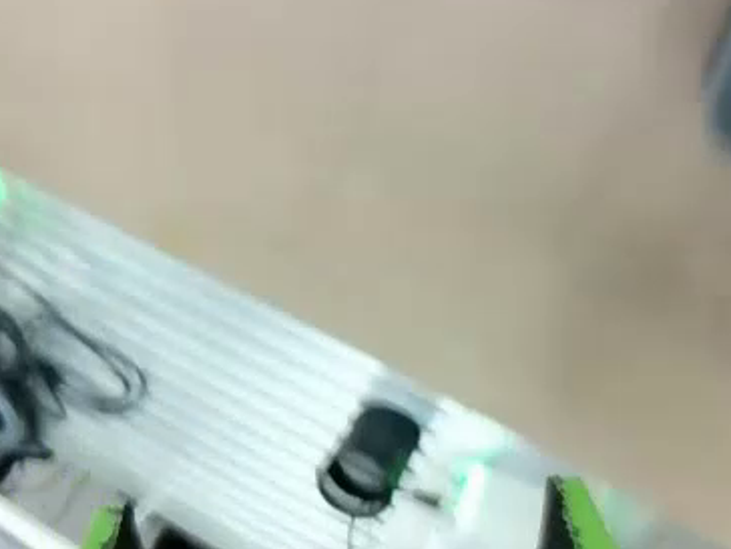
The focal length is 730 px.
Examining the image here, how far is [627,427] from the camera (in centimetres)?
51.3

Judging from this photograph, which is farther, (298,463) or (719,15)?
(298,463)

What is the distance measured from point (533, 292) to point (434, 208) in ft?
0.29

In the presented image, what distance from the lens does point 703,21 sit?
0.39 m

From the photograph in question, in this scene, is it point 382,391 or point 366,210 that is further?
point 382,391

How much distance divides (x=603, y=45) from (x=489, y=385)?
0.26 metres

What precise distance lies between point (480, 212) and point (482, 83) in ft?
0.29

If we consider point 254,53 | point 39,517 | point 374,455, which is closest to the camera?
point 254,53

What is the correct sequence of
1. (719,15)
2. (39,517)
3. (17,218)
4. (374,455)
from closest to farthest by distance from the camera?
(719,15), (374,455), (17,218), (39,517)

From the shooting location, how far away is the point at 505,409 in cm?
54.1

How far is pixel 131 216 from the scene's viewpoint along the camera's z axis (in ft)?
1.92

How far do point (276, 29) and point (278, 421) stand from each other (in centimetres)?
46.5

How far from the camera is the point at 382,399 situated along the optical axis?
75.1cm

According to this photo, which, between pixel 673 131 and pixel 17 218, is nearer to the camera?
pixel 673 131

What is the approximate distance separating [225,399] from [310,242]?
343mm

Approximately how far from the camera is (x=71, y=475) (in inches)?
37.48

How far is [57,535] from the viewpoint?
912mm

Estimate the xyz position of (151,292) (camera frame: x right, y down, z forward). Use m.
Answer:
(-0.238, 0.018, 0.793)

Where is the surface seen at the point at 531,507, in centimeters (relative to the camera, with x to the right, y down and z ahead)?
(15.3, 20.8, 62.9)

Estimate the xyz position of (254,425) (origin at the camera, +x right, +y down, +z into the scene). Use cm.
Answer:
(-12.7, 17.2, 81.8)

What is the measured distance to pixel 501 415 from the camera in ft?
1.78

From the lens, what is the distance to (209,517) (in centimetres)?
89.9

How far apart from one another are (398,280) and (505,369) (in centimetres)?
10.2
